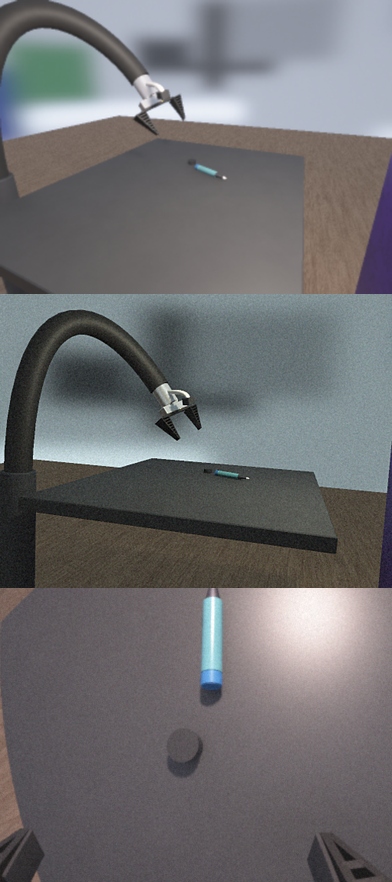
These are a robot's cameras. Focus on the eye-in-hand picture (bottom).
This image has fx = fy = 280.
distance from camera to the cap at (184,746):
0.223 metres
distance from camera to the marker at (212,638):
0.225 metres
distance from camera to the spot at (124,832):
0.241 metres
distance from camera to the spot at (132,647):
0.271 metres
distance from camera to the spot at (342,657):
0.206 metres
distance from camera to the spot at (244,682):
0.228 metres
